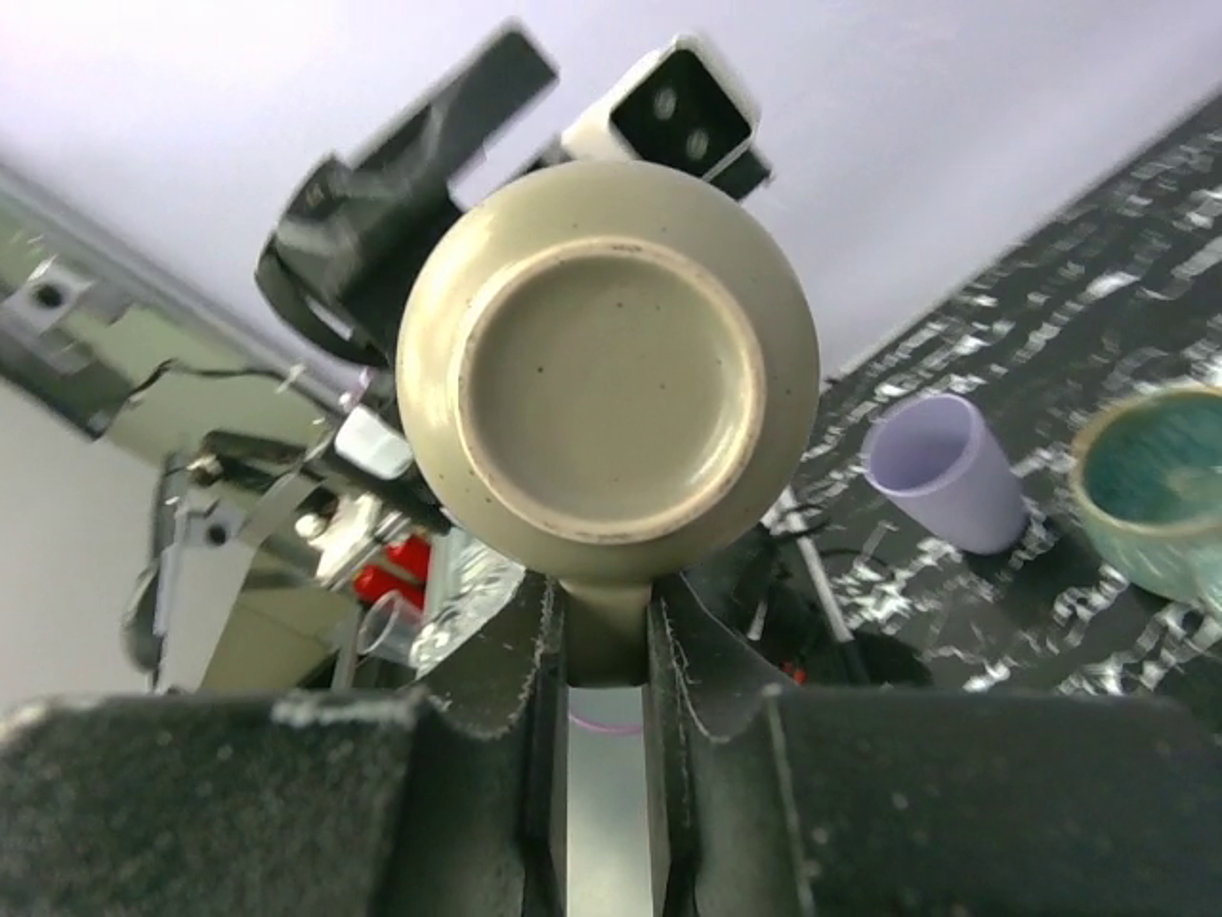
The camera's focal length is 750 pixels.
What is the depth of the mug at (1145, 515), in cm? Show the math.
Physical size ≈ 10.7 cm
Opposite edges: (1145, 396), (1145, 589)
Apparent size = 589 - 396 = 193 px
Depth = focal length × physical size / apparent size = 750 × 10.7 / 193 = 41.6 cm
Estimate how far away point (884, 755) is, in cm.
3.2
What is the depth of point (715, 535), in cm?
11.3
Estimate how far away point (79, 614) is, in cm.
198.9
